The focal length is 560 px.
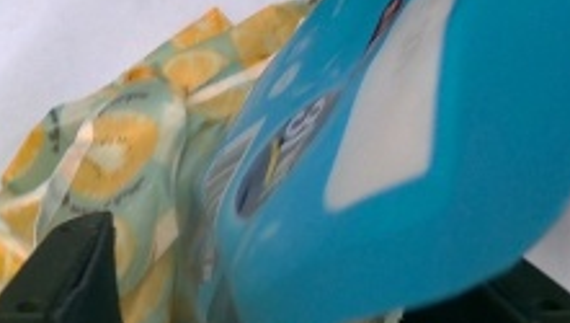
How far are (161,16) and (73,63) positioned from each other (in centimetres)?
7.6

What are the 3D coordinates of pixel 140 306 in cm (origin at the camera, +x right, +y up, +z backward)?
(-4.7, -4.7, -17.5)

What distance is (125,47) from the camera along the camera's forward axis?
0.373 metres

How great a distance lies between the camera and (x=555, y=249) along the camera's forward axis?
37.3 centimetres

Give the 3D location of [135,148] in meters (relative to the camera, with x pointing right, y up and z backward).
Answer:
(-0.053, 0.005, -0.195)

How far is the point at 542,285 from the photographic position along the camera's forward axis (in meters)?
0.081

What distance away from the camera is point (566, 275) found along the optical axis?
0.364 m

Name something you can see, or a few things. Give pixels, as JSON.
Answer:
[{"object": "cloth bag", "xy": [101, 166]}, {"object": "packet", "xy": [437, 127]}]

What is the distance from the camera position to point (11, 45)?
13.71 inches

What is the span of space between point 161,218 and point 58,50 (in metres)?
0.222

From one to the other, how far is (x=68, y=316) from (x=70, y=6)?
35.7 centimetres

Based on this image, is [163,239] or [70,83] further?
[70,83]

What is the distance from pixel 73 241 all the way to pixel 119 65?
0.296 metres

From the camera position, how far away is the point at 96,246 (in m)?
0.087

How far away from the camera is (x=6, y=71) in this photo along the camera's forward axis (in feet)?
1.104

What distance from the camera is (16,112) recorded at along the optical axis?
322mm
